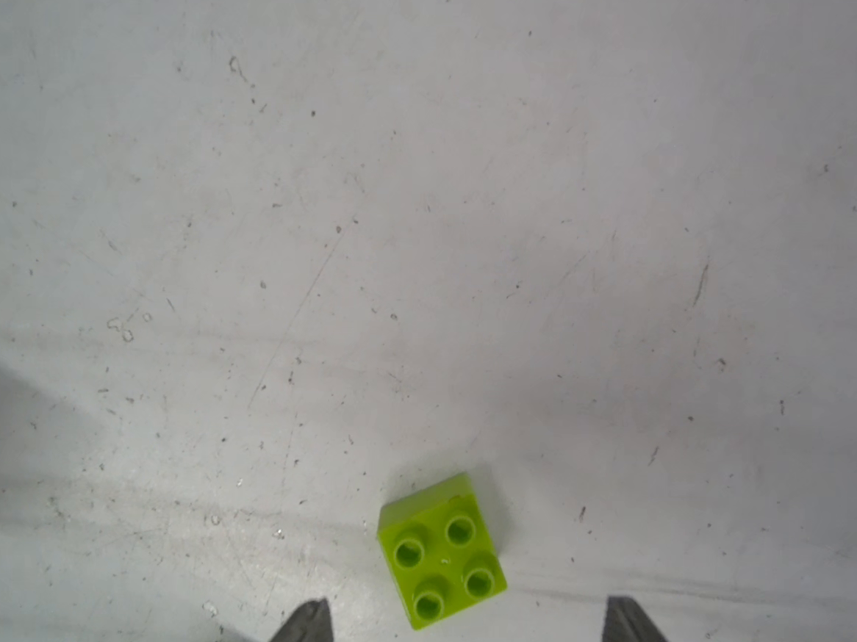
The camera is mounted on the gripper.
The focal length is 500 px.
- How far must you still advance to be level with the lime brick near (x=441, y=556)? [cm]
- approx. 4.4cm
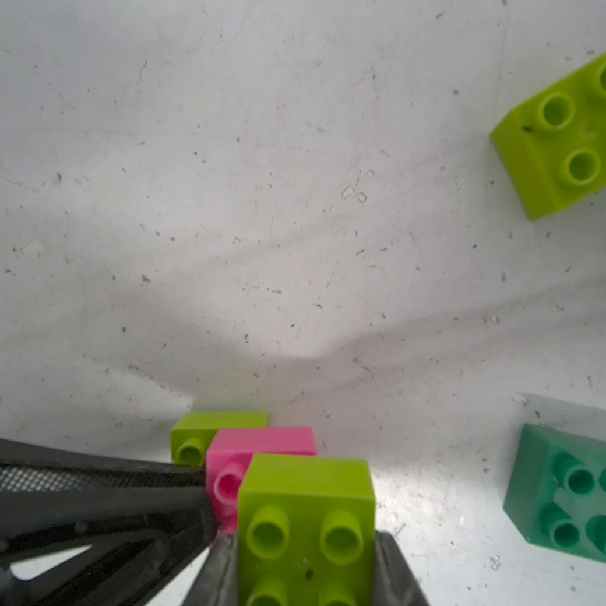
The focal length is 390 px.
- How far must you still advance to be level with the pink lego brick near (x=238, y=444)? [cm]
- approx. 2.6cm
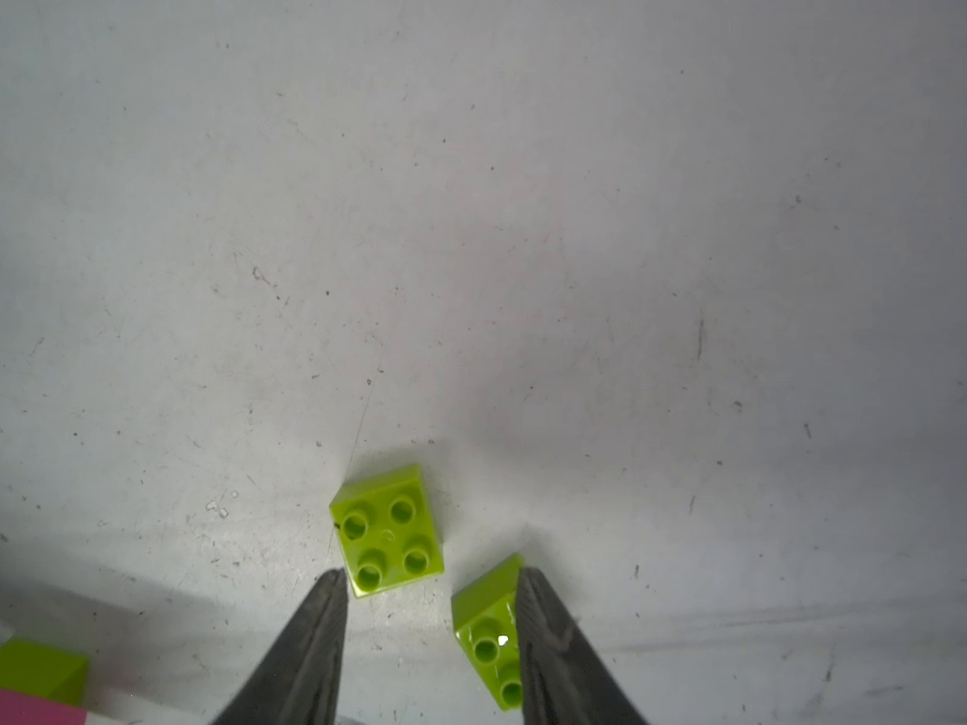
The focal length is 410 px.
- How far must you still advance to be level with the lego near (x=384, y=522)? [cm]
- approx. 3.6cm
